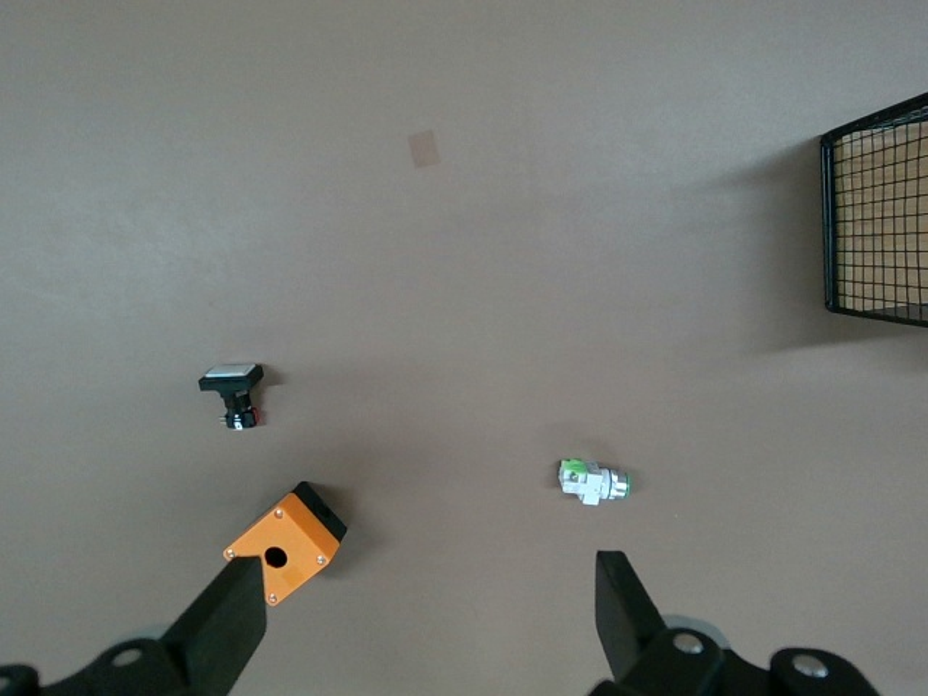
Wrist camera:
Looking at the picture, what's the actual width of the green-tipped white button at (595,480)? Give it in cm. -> 3.9 cm, roughly.
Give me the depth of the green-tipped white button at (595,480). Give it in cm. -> It's roughly 52.0 cm from the lens.
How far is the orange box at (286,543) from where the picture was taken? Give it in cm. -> That's 51.6 cm.
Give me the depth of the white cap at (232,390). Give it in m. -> It's about 0.526 m away.
